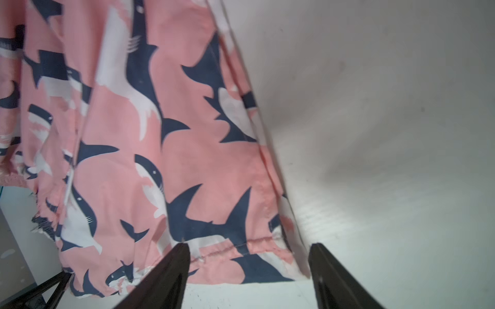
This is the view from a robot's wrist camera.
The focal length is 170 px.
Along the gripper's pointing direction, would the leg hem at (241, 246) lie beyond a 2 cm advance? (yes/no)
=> yes
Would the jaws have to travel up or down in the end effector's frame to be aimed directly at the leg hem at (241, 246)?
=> down
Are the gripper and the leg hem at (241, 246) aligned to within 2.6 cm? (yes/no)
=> no
